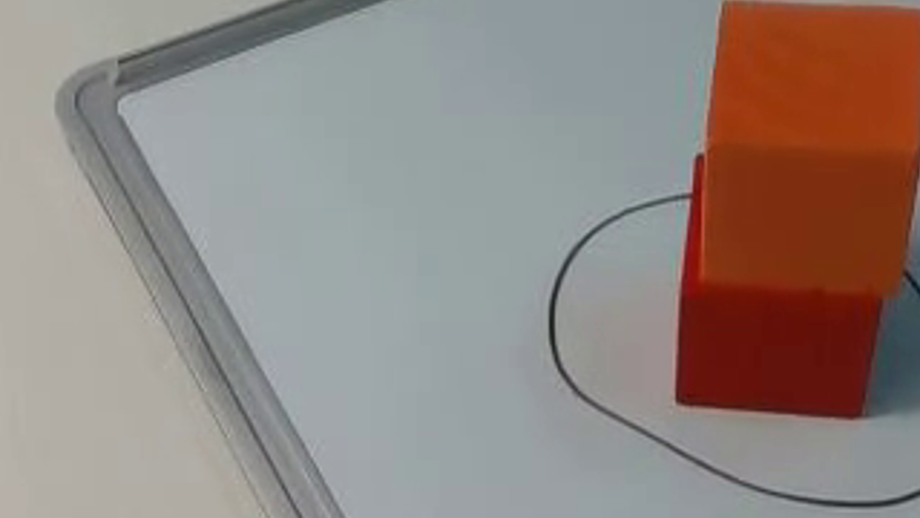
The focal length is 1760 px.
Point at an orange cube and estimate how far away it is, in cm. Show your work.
Position in the image: (815, 84)
Edges: (803, 286), (824, 8)
Apparent span = √((824 − 803)² + (286 − 8)²) = 279 px
Physical span ≈ 6.7 cm
Depth = focal length × physical span / apparent span = 1760 × 6.7 / 279 = 42.3 cm
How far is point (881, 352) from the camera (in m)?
0.49
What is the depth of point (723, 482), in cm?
46.2
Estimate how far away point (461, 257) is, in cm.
52.0
